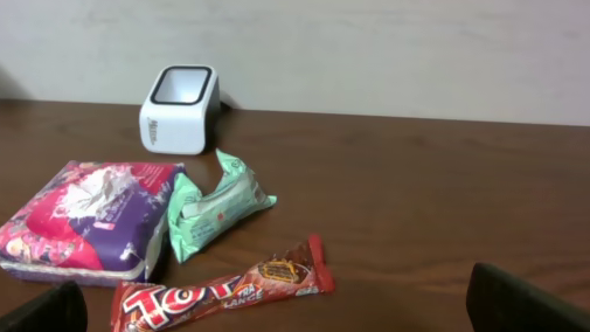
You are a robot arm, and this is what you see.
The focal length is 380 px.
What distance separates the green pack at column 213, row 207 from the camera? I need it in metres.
It's 0.326 metres away.
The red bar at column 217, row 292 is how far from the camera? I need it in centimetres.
Estimated at 27.6 centimetres.
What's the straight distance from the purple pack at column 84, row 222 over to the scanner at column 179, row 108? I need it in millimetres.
Somewhere around 218 millimetres.
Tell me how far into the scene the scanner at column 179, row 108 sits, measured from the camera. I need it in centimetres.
Roughly 46.6 centimetres.
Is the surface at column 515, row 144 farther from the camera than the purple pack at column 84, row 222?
yep
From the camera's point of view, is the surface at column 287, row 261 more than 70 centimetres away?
nope
